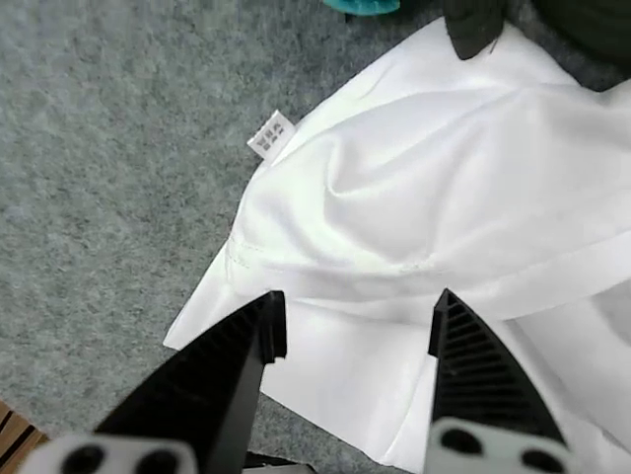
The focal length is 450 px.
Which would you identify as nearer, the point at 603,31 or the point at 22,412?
the point at 603,31

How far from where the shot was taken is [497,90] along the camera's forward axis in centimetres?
14.6

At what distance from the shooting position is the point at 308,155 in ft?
0.511

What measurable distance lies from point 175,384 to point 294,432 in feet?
0.423

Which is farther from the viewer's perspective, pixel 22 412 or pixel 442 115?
pixel 22 412

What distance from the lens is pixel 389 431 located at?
195mm

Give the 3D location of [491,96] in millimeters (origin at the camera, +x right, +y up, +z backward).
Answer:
(61, 44, -146)

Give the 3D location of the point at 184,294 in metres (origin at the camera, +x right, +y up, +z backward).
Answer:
(-0.048, -0.026, -0.182)

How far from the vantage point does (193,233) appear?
173mm

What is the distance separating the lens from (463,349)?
10.0 cm

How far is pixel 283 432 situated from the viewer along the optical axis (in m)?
0.204

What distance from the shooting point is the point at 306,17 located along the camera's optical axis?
0.145m

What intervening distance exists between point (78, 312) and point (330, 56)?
14.2 centimetres

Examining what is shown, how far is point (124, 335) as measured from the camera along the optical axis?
190 millimetres

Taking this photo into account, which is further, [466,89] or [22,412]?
[22,412]

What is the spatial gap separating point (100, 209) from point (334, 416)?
5.14 inches

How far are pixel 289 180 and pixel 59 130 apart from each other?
83mm

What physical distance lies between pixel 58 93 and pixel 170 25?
46 mm

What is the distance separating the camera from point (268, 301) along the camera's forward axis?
0.404 feet

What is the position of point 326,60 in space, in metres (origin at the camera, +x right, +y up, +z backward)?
(0.008, 0.057, -0.150)

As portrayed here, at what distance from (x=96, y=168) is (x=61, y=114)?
2.1cm
